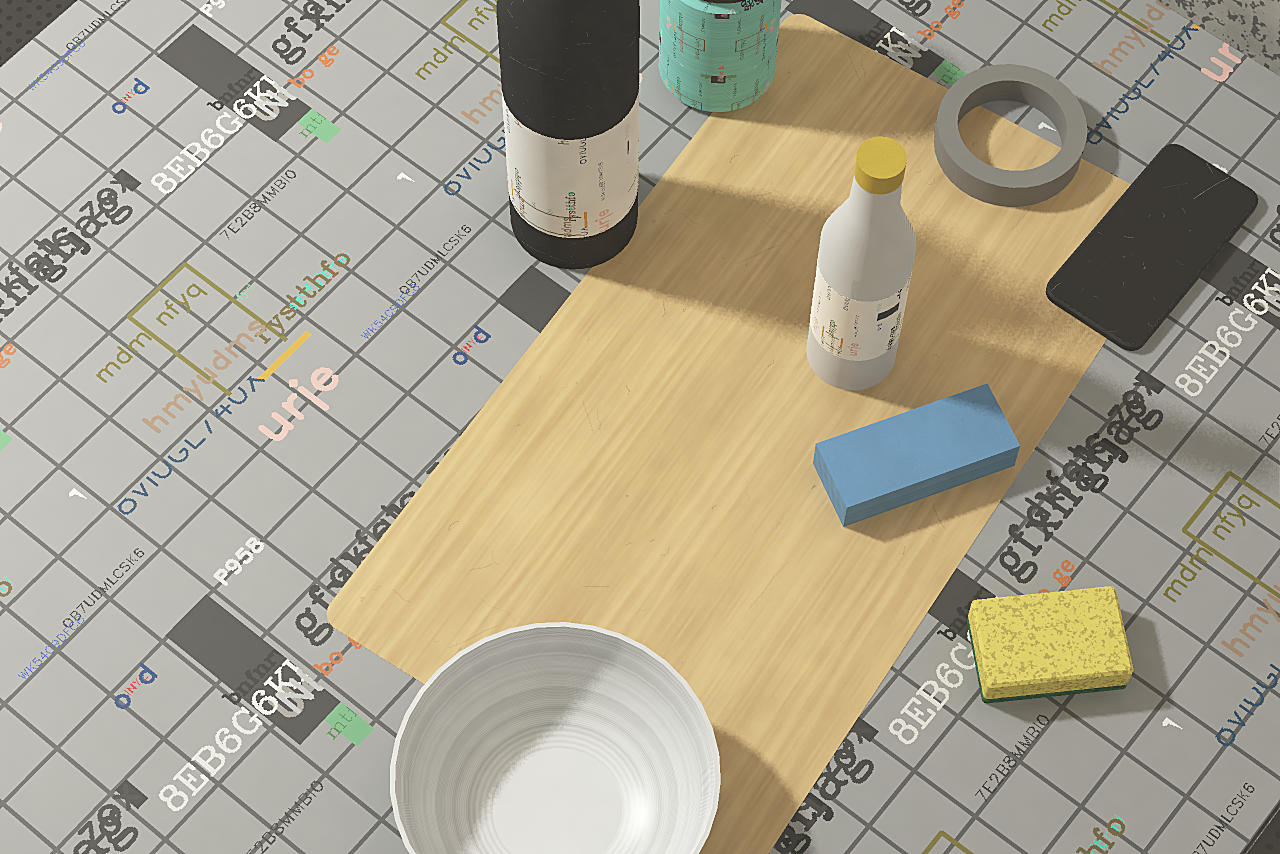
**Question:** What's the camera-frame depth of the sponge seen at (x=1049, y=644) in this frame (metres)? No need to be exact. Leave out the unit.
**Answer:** 1.6

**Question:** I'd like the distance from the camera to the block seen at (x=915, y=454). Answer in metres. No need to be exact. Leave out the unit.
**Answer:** 1.7

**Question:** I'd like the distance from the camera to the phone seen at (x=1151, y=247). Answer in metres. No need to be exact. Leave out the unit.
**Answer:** 1.8

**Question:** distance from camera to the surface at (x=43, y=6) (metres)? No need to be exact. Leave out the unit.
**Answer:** 3.0

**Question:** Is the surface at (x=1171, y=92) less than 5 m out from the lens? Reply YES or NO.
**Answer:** YES.

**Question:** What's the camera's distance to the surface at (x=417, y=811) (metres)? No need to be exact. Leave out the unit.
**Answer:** 1.6

